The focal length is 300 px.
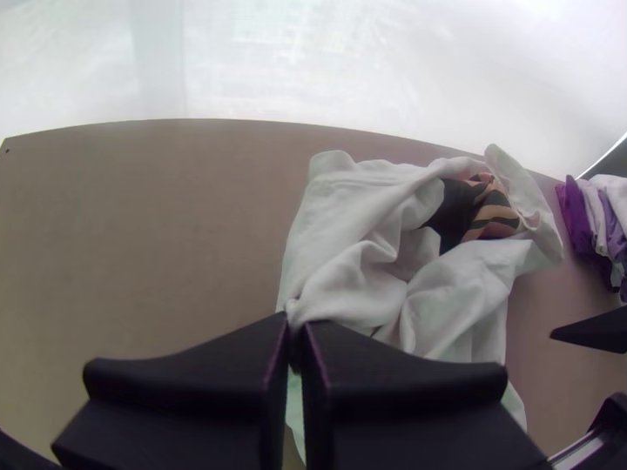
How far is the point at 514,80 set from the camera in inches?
19.29

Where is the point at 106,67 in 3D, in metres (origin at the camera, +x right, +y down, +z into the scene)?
(-0.341, -0.287, 0.357)

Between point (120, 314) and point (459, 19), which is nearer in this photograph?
point (120, 314)

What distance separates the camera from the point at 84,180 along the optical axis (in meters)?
0.24

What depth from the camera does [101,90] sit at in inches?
15.36

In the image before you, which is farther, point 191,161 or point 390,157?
point 390,157

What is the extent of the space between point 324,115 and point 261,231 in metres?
0.34

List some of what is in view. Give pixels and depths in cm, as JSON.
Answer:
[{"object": "white cloth", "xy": [353, 283], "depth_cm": 11.9}]

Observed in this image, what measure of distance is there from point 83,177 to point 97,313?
14.7cm

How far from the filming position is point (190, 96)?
17.85 inches

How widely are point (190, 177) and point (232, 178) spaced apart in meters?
0.04

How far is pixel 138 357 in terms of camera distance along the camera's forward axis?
0.19 metres

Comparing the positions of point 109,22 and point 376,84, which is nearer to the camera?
point 109,22

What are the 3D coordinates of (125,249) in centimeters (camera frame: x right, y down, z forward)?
(-16.4, 1.2, 22.7)

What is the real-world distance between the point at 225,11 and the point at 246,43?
6.5cm

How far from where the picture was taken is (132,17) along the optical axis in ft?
1.00

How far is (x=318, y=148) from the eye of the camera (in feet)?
1.09

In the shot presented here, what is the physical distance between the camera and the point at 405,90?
1.620ft
